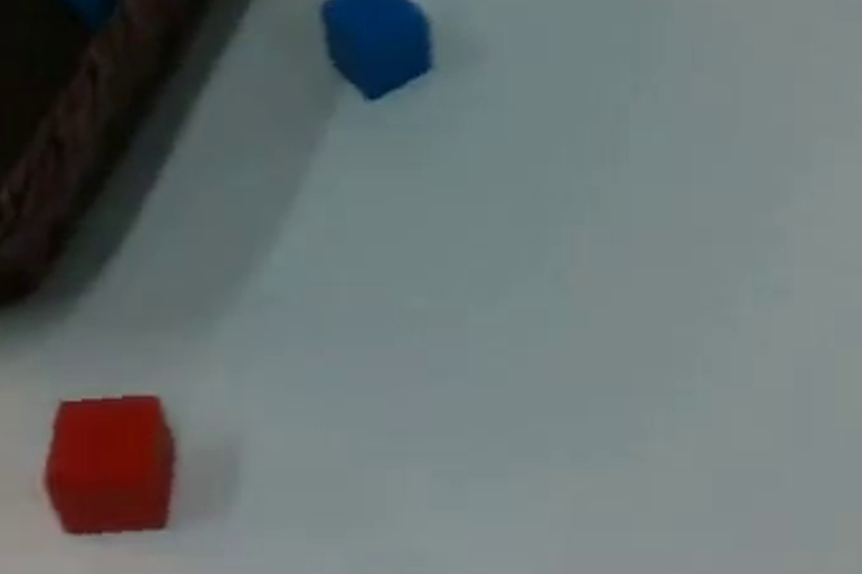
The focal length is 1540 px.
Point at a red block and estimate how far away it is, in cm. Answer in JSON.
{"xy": [108, 473], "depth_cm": 43.4}
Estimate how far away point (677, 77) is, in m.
0.563
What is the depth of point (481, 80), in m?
0.571
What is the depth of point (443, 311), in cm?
50.0
